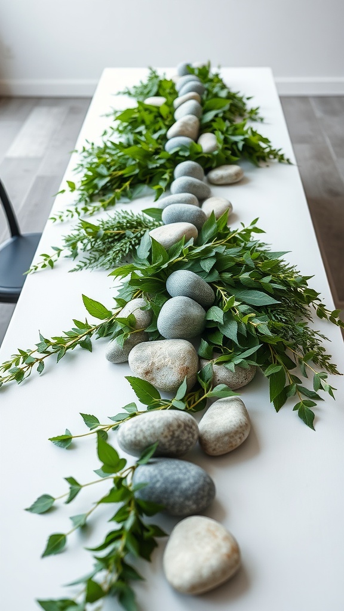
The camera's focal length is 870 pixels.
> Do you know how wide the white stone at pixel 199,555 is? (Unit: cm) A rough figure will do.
Best guess: 11 cm.
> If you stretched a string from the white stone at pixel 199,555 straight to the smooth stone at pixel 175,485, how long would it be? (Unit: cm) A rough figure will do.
I'd say 12 cm.
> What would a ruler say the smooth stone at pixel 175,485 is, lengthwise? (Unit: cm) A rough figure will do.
Best guess, 13 cm.
